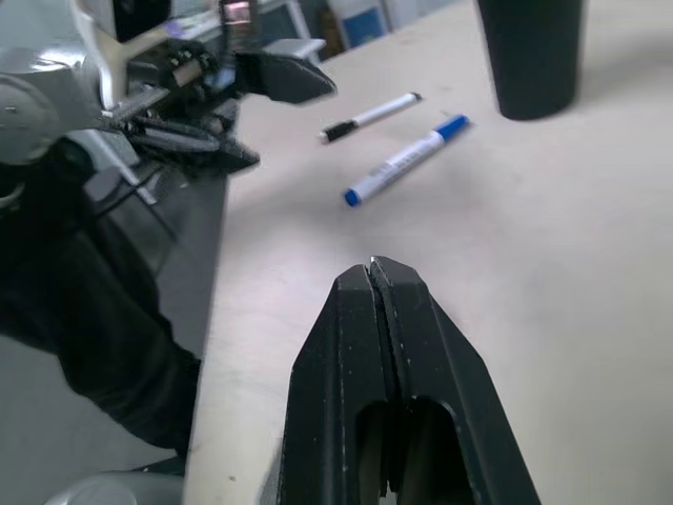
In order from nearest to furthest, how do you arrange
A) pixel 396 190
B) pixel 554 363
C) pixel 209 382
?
pixel 554 363 → pixel 209 382 → pixel 396 190

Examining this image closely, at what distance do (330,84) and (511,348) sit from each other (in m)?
0.174

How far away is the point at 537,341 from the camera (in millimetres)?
193

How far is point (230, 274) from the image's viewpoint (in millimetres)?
334

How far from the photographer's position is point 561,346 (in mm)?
187

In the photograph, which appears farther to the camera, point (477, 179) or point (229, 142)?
point (477, 179)

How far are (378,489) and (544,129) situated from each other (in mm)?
324

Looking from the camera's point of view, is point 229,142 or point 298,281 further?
point 298,281

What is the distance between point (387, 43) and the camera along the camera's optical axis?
1.995ft

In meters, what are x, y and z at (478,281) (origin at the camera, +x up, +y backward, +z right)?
(-0.016, -0.233, 0.082)

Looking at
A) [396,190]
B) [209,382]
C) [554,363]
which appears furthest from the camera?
[396,190]

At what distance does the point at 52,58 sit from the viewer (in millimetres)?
264

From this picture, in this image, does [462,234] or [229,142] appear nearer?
[229,142]

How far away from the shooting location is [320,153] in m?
0.429

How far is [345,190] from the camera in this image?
0.357 meters

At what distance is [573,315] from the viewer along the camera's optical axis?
196 millimetres

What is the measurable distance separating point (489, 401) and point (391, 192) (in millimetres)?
280

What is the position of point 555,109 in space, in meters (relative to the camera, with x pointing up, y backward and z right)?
(0.111, -0.324, 0.174)

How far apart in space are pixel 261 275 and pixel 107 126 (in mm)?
144

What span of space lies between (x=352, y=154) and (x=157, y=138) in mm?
225

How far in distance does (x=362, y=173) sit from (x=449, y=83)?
0.517 feet

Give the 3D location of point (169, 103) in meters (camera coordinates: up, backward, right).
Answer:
(0.088, -0.244, -0.096)

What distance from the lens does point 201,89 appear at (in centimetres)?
25.9
